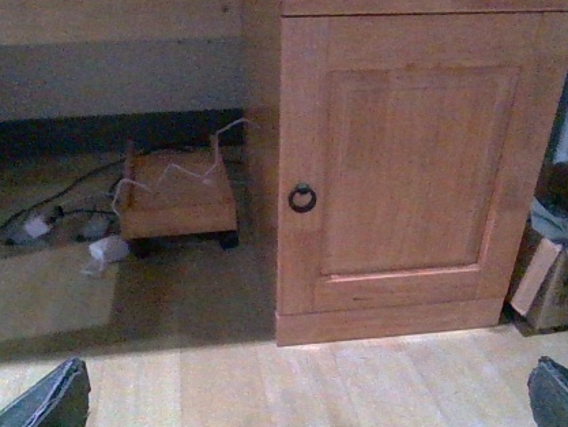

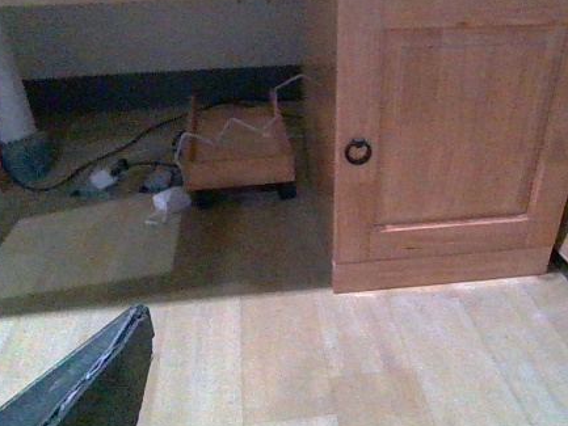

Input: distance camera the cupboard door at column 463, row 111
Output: 780 millimetres
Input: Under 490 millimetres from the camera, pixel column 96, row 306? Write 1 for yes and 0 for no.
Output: 0
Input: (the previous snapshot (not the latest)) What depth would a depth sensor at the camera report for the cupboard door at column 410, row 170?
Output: 825 millimetres
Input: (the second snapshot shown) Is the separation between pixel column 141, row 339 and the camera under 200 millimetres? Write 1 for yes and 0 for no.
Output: 1
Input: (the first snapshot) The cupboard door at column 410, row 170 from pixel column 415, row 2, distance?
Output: 231 millimetres
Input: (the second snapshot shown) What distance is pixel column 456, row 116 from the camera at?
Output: 782 millimetres
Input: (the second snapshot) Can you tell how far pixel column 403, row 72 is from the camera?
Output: 743 millimetres
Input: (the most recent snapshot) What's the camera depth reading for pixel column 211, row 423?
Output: 723 millimetres
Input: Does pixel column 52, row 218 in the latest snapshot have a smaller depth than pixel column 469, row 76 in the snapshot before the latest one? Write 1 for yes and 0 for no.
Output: 0
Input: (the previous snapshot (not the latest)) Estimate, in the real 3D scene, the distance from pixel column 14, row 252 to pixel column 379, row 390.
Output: 886 millimetres
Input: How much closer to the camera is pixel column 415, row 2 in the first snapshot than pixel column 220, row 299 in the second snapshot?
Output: 232 millimetres
